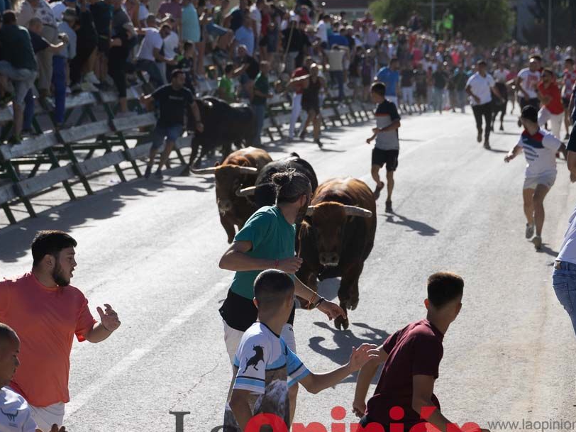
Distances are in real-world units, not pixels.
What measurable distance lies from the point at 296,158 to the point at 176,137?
10106mm

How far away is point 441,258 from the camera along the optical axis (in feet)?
51.6

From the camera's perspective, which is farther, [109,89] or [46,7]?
[109,89]

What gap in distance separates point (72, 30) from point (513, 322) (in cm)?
1207

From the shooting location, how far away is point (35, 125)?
20.4 m

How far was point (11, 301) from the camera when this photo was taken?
652cm

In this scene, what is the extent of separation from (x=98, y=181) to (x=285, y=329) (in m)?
16.2

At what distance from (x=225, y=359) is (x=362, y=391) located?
4.30 metres

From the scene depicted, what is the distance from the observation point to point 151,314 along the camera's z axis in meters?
12.5

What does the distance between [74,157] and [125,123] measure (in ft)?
8.58

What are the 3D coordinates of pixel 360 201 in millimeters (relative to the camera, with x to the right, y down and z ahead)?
(751, -156, 13150)

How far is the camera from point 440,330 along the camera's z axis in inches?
252

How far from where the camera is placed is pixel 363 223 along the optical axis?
1277 cm

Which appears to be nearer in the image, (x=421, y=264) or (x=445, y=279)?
(x=445, y=279)

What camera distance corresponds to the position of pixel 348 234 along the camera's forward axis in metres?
12.5

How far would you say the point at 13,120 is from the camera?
19.3 metres

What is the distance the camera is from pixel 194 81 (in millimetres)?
28055

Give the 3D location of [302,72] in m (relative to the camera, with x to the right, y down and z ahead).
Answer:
(0.36, -3.57, 31.13)

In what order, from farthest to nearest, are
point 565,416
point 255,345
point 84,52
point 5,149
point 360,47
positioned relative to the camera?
point 360,47, point 84,52, point 5,149, point 565,416, point 255,345

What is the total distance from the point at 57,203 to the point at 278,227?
12.9 m

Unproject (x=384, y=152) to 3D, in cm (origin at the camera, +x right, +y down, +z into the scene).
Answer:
(151, -99, 1977)

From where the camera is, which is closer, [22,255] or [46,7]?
[22,255]

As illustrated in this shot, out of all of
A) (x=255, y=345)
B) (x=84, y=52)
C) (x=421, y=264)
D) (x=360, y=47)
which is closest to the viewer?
(x=255, y=345)
